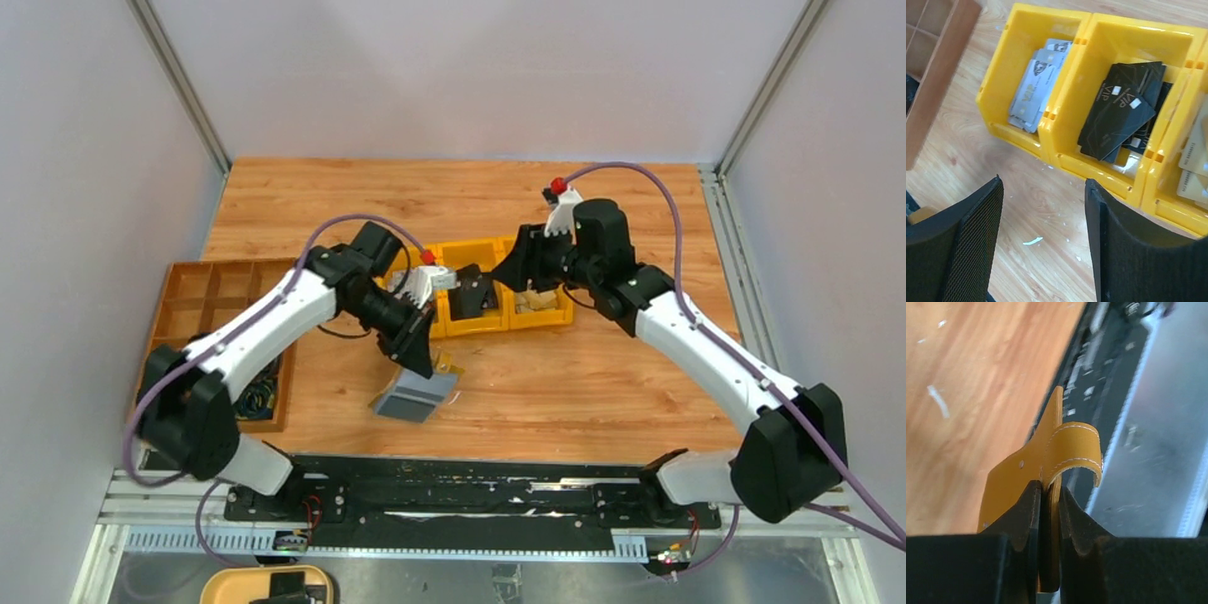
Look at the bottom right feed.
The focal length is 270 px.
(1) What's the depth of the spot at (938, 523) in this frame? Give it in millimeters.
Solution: Depth: 279 mm.
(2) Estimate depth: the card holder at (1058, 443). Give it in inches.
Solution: Roughly 4.7 in from the viewpoint.
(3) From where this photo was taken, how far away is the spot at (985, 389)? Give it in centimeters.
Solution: 28.8 cm from the camera.
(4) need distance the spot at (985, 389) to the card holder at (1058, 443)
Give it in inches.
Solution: I get 7.7 in.
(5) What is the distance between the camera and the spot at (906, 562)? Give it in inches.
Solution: About 1.3 in from the camera.
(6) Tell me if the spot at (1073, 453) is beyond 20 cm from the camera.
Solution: no
